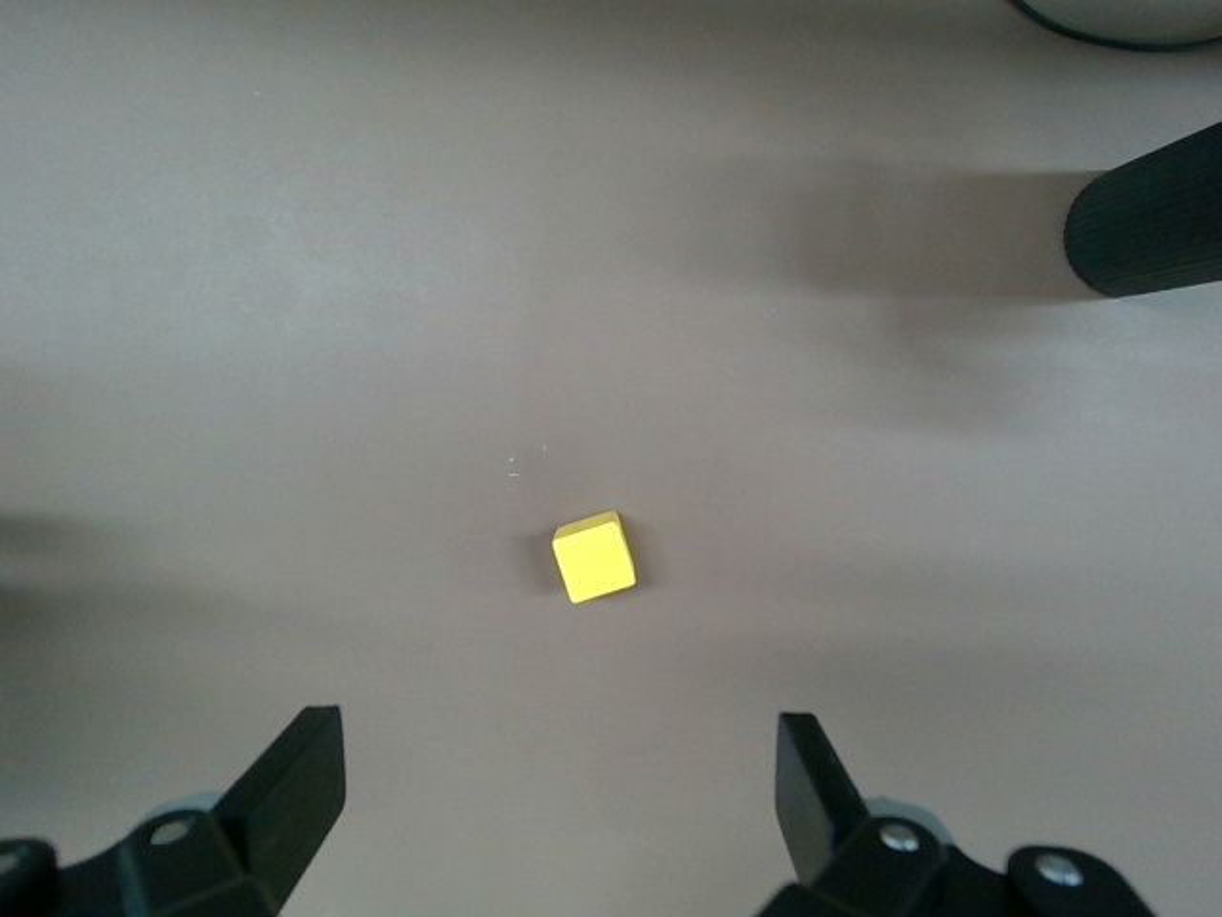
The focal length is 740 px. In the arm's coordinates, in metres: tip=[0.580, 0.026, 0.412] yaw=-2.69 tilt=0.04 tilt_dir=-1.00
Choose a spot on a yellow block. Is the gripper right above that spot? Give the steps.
Yellow block: at (592, 545)
Spot straight below the gripper: (599, 497)
Gap right in the image ≈ -0.005 m
Gap up in the image ≈ -0.029 m
Image right, in the arm's axes = (cos(yaw), sin(yaw)) = (cos(-2.69), sin(-2.69)) = (-0.900, -0.436)
Image up, in the arm's axes = (-sin(yaw), cos(yaw)) = (0.436, -0.900)
Move = gap right * image right + gap up * image up = -0.005 * (-0.900, -0.436) + (-0.029) * (0.436, -0.900) = (-0.008, 0.028) m
New position = tip + move = (0.580, 0.026) + (-0.008, 0.028) = (0.572, 0.054) m
Length of the move = sqrt((-0.008)^2 + 0.028^2) = 0.029 m
Lined up (within 0.02 m)? 0.029 >= 0.02, so no
